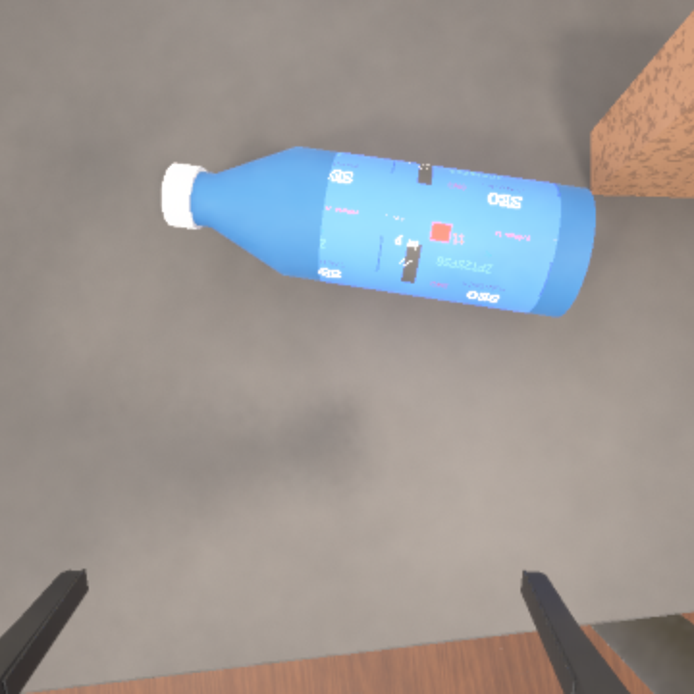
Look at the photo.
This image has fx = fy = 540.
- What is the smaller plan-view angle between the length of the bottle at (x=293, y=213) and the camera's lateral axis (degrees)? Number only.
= 9
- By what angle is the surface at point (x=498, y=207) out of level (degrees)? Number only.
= 13
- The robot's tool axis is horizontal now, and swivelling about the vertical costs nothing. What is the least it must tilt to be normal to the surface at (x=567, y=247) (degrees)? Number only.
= 78
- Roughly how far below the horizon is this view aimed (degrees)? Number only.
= 85
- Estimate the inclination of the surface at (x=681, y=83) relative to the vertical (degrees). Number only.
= 0
